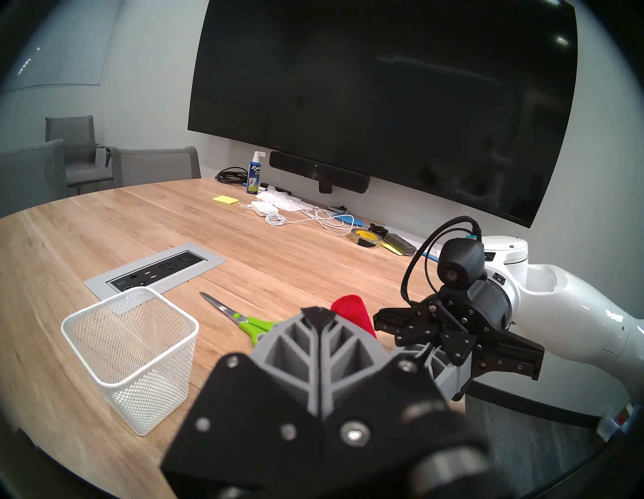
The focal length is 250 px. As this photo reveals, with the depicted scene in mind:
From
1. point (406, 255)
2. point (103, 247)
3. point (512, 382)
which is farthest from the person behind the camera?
point (512, 382)

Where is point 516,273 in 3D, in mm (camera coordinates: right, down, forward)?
(231, 31, 262)

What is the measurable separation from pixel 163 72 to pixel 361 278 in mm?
1764

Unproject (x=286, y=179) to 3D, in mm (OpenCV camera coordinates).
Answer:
(-174, -354, 1262)

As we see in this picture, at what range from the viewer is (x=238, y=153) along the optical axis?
1.306 meters

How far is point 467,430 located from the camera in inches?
1.87

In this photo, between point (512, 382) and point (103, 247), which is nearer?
point (103, 247)

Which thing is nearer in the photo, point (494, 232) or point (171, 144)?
point (494, 232)

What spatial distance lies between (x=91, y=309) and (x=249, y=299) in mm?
261

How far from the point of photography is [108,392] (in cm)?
13.9

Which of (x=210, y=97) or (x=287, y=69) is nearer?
(x=287, y=69)

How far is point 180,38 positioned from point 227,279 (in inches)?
64.84

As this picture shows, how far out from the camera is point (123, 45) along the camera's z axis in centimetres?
138.1

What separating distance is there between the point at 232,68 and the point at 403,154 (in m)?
0.890

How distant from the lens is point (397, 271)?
2.291 feet

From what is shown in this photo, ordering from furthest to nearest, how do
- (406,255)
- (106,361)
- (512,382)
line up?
1. (512,382)
2. (406,255)
3. (106,361)

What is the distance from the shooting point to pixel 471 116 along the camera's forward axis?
770mm

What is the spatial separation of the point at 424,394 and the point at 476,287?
182 mm

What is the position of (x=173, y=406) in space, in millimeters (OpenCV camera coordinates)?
(-153, 166, 224)

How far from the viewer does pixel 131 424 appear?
175 mm

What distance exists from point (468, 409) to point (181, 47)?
262.5cm

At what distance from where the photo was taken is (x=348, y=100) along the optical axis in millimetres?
915

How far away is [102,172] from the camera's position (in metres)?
1.648
